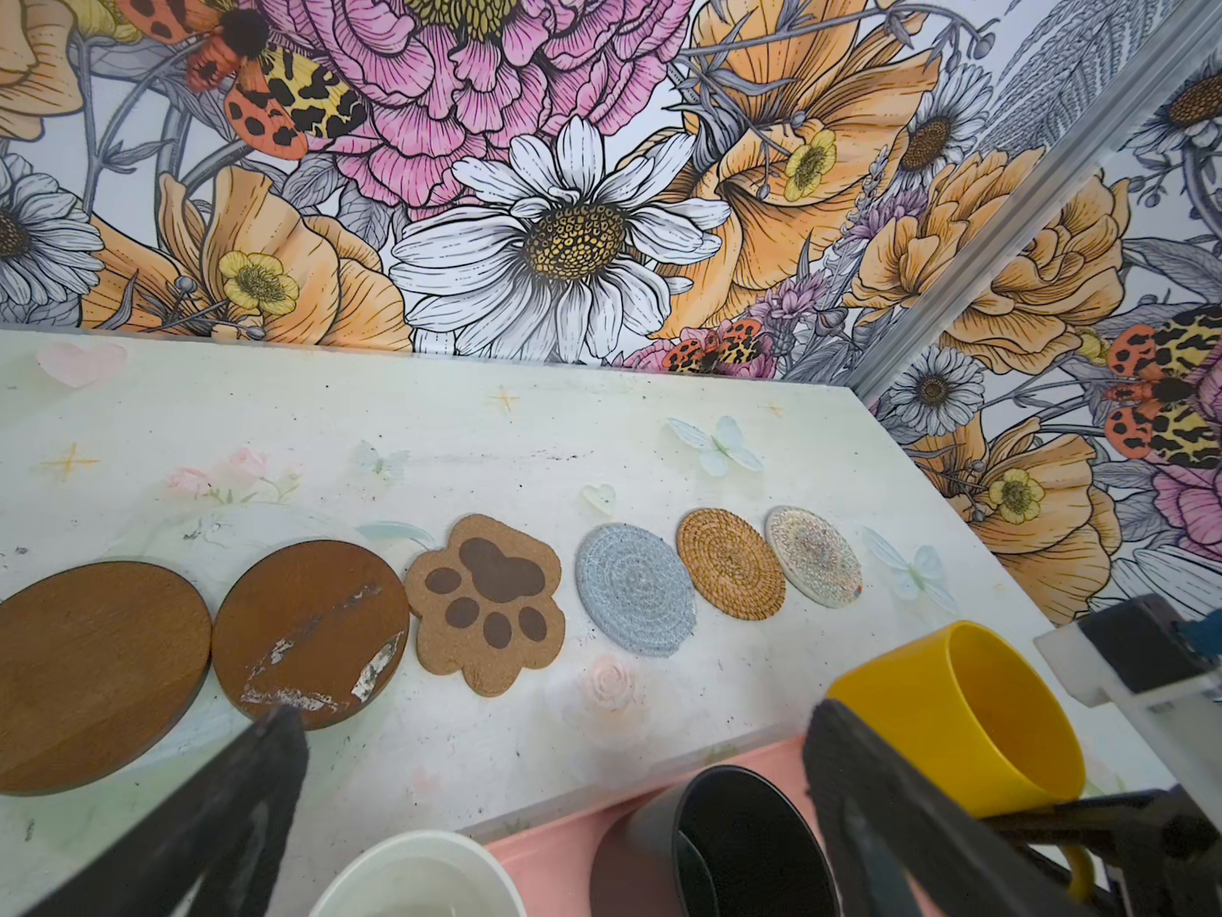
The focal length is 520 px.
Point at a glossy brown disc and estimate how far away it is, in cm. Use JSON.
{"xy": [75, 673], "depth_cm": 26.0}
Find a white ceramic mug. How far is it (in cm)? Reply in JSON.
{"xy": [426, 873], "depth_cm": 20.2}
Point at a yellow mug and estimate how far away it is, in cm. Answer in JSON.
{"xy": [951, 695], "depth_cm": 25.5}
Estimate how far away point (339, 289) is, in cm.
47.4
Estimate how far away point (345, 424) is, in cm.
43.4
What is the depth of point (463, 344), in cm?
56.0
